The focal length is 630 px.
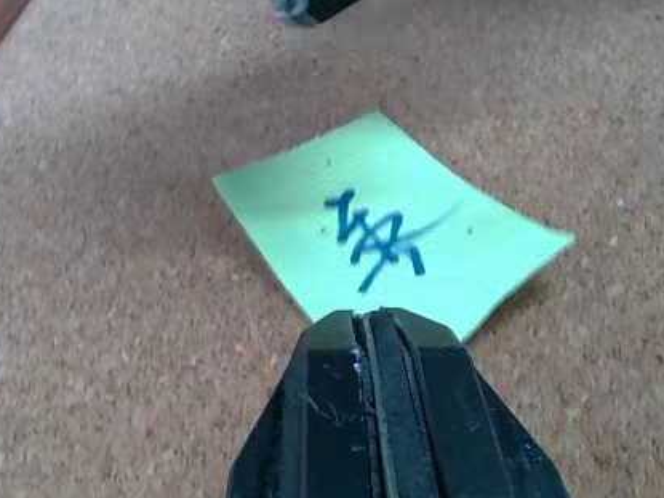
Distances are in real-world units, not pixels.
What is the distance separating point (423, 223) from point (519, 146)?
0.120 ft

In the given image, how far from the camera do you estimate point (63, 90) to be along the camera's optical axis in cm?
21.1

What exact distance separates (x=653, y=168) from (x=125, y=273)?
13.1cm

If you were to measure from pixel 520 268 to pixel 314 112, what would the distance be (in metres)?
0.079

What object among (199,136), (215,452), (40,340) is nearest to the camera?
(215,452)

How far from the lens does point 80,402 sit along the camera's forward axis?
0.433 ft

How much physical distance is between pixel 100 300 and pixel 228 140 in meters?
0.060

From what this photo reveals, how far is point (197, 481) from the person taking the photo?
4.62 inches

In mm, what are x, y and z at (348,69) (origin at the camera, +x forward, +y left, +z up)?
(197, -5, 55)

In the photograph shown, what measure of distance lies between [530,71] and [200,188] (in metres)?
0.100

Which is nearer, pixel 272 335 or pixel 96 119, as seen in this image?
pixel 272 335

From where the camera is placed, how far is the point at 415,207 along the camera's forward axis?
6.13 inches

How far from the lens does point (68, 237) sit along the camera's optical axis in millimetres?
165

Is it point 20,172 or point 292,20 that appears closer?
point 292,20

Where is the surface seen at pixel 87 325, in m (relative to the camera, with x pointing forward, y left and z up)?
(0.145, 0.058, -0.018)

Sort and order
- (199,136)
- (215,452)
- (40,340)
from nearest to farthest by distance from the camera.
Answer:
1. (215,452)
2. (40,340)
3. (199,136)

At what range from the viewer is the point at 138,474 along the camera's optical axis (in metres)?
0.120

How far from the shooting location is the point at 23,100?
21.1 cm

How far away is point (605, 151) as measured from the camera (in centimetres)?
16.1

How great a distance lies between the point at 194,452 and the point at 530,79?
136 millimetres

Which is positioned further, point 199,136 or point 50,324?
point 199,136

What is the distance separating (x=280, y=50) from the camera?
0.209 metres

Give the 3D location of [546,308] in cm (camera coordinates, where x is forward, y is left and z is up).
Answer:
(13.3, -4.5, -1.3)
